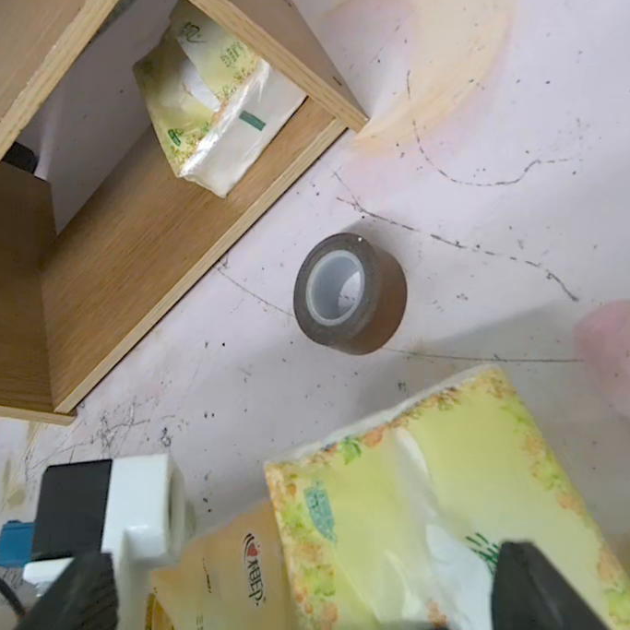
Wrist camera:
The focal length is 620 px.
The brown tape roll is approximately six centimetres in width.
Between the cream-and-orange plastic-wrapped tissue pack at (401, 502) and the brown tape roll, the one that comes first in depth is the cream-and-orange plastic-wrapped tissue pack.
